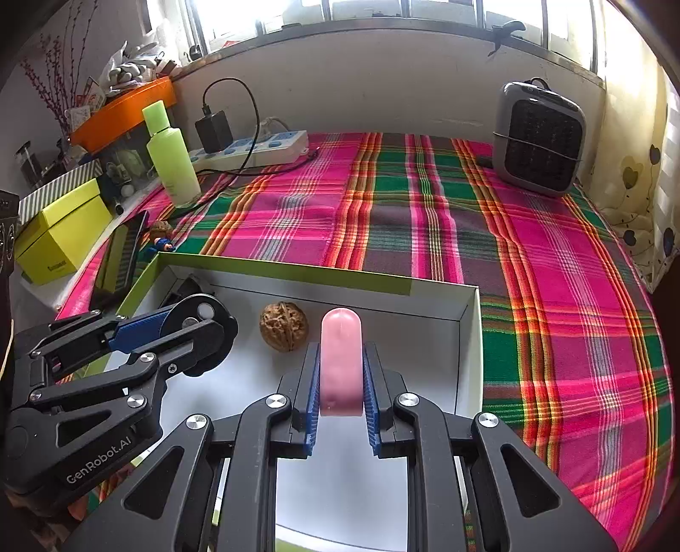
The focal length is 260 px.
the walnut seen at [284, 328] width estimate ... 0.03 meters
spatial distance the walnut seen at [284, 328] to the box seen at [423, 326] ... 0.08 meters
